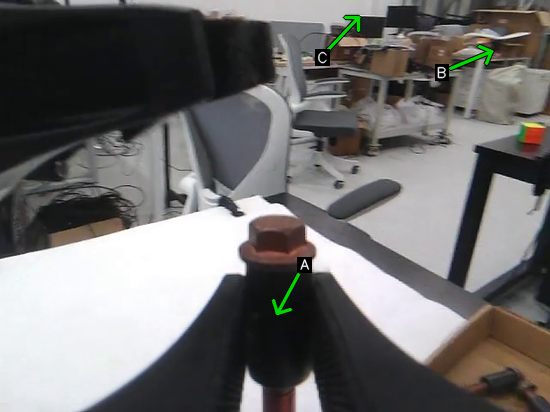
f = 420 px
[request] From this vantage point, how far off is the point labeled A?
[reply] 0.1 metres
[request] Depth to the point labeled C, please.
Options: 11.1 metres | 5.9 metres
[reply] 5.9 metres
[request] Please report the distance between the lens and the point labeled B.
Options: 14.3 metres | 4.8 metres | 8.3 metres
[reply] 4.8 metres
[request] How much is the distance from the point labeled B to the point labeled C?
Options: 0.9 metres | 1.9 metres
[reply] 1.9 metres
